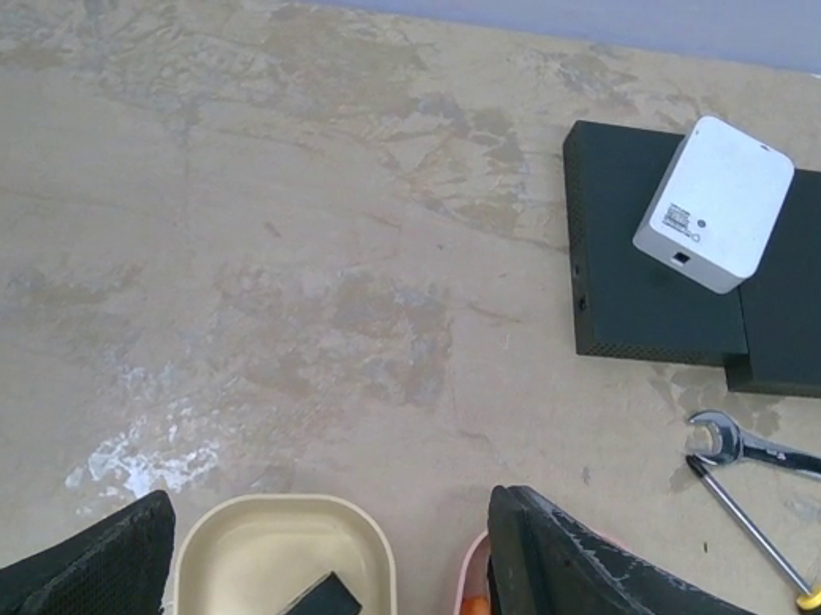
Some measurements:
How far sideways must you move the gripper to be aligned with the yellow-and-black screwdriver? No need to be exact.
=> right by 252 mm
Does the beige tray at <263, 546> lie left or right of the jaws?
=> left
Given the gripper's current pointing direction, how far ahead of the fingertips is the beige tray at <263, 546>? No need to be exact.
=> approx. 94 mm
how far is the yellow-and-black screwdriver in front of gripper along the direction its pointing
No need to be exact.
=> approx. 78 mm
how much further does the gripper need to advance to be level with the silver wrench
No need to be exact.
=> approx. 165 mm
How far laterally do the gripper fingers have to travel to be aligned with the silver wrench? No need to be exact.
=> right by 228 mm
